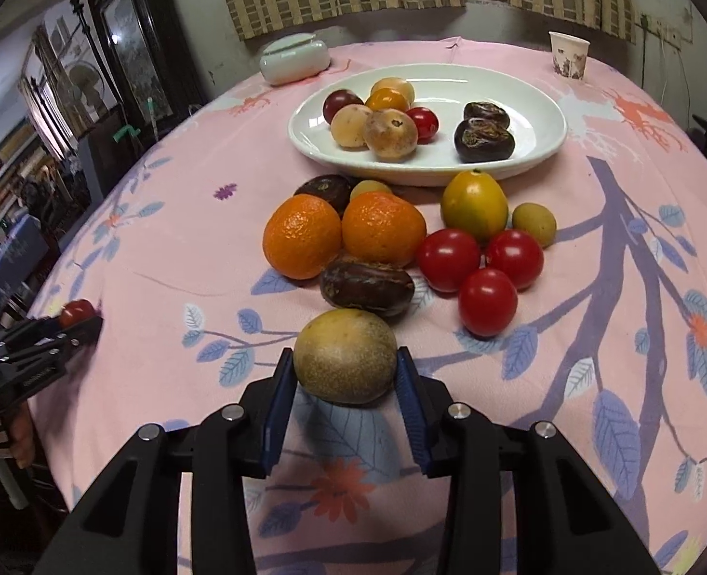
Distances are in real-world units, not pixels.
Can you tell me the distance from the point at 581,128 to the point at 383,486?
363 mm

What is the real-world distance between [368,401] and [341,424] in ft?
0.067

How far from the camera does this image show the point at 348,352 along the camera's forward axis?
0.101m

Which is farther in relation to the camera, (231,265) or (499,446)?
(231,265)

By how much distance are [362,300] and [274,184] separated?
17.1cm

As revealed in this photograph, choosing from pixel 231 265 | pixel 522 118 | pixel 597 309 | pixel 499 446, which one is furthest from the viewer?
pixel 522 118

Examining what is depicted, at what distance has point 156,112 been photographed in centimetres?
113.0

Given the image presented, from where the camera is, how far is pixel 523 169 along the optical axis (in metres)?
0.163

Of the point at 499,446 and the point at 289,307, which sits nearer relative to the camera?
the point at 499,446

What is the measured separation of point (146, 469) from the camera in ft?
0.156

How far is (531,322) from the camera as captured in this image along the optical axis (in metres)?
0.126

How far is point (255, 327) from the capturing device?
0.157 m

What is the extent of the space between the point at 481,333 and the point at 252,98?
1.760 ft

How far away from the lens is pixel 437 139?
0.730 feet

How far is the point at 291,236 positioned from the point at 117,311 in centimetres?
17.9

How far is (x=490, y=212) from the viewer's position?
13.4cm

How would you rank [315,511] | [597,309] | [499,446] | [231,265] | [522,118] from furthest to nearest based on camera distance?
[522,118]
[231,265]
[597,309]
[315,511]
[499,446]

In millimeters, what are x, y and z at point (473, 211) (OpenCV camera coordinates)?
(61, -38, 137)

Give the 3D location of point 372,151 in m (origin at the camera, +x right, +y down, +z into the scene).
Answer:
(0.016, -0.112, 0.226)

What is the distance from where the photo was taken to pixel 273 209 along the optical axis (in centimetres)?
21.9

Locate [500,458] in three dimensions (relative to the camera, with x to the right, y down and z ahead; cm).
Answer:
(4.0, 4.6, 6.3)

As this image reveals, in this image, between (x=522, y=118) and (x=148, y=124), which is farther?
(x=148, y=124)

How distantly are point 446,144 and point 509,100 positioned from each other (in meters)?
0.123
